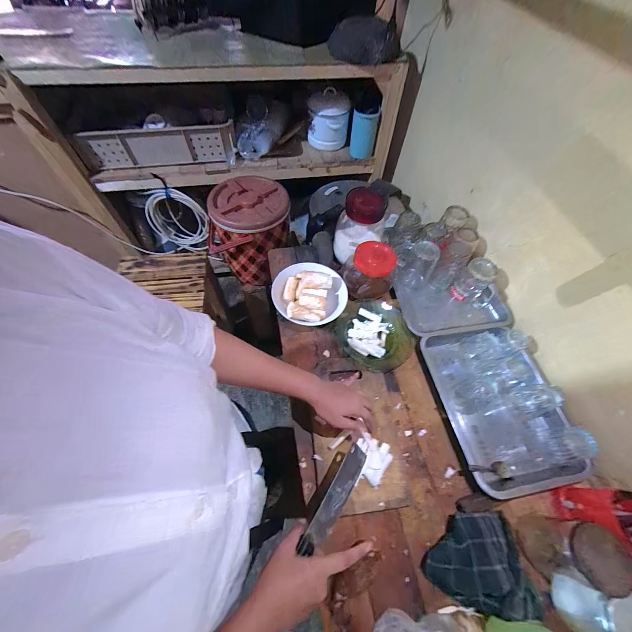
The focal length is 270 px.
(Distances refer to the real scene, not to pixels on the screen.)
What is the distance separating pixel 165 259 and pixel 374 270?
794mm

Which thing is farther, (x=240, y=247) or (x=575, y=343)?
(x=240, y=247)

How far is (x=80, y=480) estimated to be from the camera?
149 millimetres

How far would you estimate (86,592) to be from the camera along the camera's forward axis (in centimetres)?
13.5

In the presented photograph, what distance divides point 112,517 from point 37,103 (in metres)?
1.38

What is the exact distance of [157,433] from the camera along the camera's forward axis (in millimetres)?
194

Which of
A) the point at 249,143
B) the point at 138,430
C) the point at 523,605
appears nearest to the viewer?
the point at 138,430

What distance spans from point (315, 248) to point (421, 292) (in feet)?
1.11

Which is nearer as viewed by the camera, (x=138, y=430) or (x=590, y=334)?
(x=138, y=430)

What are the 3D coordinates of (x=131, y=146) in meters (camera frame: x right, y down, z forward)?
(-0.744, -0.682, 1.070)

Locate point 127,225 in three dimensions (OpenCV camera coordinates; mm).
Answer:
(-943, -452, 1328)

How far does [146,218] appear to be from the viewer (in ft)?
4.29

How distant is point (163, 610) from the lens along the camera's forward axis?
160mm

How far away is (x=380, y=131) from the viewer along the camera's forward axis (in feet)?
3.50

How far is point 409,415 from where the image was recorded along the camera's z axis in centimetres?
59.8

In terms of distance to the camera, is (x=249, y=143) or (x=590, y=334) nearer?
(x=590, y=334)

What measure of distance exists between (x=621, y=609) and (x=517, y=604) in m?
0.14

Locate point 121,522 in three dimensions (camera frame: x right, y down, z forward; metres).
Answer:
(-0.114, 0.121, 0.156)

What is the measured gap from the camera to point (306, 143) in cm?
120.7

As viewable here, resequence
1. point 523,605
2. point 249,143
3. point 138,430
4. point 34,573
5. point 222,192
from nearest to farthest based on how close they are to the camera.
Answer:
point 34,573 → point 138,430 → point 523,605 → point 222,192 → point 249,143

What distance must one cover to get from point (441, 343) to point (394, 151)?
0.92 meters

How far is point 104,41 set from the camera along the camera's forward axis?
1.03 meters

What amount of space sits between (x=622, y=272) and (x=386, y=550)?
2.135ft
